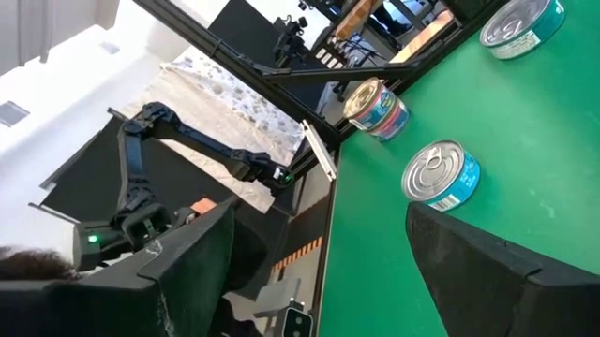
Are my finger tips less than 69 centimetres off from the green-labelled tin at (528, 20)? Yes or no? Yes
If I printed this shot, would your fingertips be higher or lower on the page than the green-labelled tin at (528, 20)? Lower
